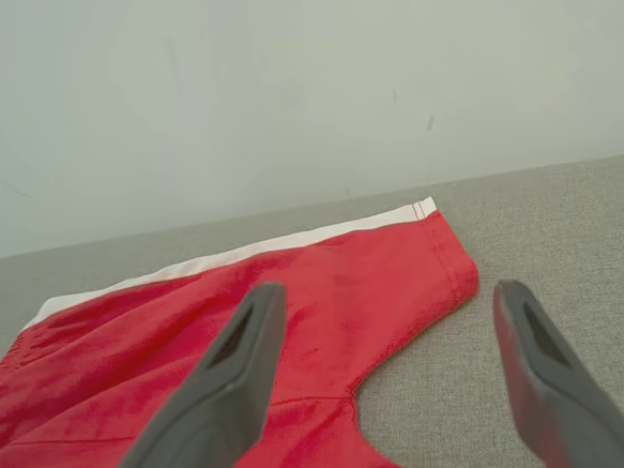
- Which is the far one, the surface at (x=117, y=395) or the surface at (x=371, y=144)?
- The surface at (x=371, y=144) is more distant.
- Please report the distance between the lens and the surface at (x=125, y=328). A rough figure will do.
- I'd estimate 33 cm.
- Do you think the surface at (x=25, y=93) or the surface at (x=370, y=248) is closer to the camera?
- The surface at (x=370, y=248) is in front.
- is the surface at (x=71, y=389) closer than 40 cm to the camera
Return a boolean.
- true
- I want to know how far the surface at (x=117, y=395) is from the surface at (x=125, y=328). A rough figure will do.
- Roughly 4 cm.
